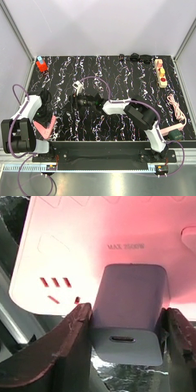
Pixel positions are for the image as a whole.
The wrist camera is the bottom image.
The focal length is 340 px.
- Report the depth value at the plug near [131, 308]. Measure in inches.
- 5.2 in
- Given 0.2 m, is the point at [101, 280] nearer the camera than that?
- yep
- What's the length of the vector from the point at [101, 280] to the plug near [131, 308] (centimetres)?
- 2.1 cm
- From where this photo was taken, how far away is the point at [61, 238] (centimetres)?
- 14.4 cm
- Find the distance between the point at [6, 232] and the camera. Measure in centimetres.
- 21.2 cm
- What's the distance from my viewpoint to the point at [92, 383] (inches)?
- 11.7 in
